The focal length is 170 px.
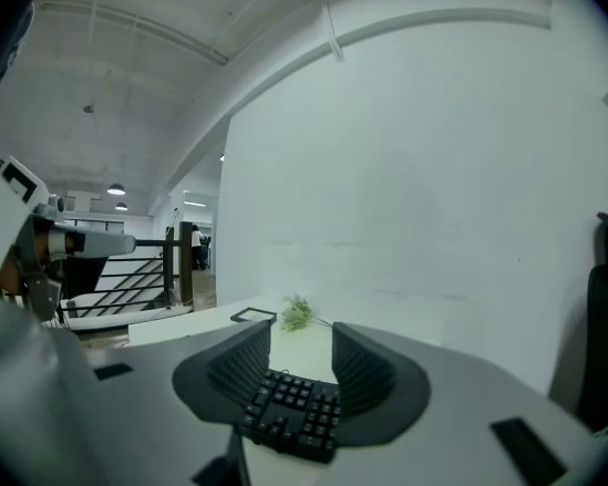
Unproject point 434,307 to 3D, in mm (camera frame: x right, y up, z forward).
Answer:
(385, -192, 404)

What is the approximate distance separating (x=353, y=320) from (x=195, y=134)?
2.507 m

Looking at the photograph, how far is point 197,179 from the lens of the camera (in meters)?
3.874

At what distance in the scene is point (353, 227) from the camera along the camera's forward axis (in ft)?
1.862

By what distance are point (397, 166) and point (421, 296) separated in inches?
16.39

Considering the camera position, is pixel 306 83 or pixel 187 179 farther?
pixel 187 179

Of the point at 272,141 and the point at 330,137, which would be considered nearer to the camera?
the point at 330,137

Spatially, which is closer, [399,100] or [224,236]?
[399,100]

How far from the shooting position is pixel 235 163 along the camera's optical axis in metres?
1.065

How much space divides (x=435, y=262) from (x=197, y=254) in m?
5.707

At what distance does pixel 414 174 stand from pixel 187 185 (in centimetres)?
490.5

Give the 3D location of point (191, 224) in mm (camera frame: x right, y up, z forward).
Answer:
(-1497, 244, 1956)

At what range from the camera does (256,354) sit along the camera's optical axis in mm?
94

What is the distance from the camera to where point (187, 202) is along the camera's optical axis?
13.204ft

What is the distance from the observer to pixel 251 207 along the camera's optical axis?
91.6 cm

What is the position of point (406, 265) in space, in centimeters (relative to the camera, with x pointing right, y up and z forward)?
(31.4, -6.9, 46.1)

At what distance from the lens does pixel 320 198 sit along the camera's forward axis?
0.650 m

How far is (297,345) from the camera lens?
1.410 ft

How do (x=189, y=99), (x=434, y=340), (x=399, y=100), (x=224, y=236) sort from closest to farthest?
(x=434, y=340)
(x=399, y=100)
(x=224, y=236)
(x=189, y=99)

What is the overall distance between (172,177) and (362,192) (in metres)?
3.285

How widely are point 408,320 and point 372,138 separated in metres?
0.630

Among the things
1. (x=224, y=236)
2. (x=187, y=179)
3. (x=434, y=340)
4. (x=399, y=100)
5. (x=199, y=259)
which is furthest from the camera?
(x=199, y=259)

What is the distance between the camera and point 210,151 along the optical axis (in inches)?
67.73
